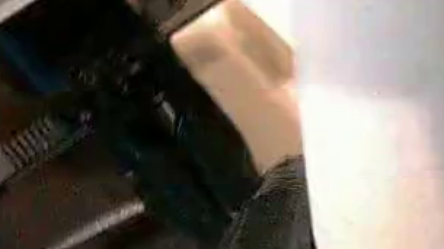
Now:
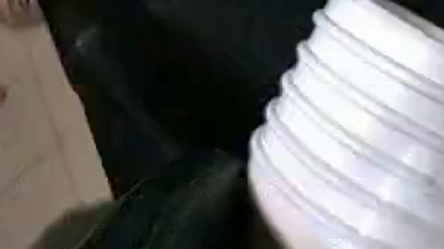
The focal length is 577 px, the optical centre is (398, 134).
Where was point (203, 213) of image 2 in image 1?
on the gripper
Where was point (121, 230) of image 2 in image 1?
on the gripper
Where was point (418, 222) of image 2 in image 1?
out of view
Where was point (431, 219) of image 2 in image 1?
out of view
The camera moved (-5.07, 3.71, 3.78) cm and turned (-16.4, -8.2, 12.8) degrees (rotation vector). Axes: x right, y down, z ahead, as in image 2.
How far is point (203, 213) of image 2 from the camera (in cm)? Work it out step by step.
Match in image 1: it moves with the camera, so can't triangulate
Depth by eye ≈ 8.0 cm
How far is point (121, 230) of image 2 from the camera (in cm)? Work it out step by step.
Match in image 1: it moves with the camera, so can't triangulate
Depth by eye ≈ 7.0 cm
